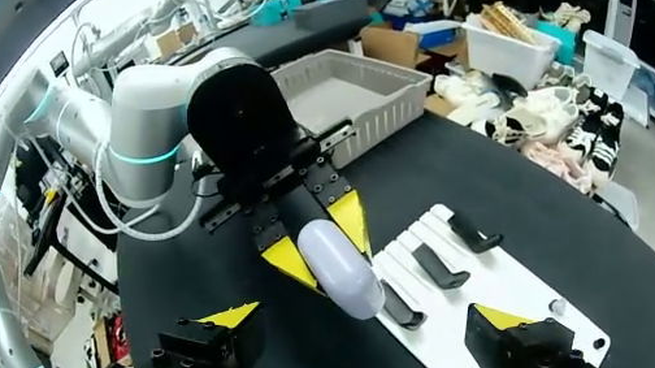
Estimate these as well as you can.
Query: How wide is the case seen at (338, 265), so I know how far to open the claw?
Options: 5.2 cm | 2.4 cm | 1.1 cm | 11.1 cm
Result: 2.4 cm
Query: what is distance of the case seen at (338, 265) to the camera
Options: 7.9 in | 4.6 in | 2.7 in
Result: 4.6 in
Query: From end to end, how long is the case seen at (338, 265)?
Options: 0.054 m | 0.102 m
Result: 0.054 m
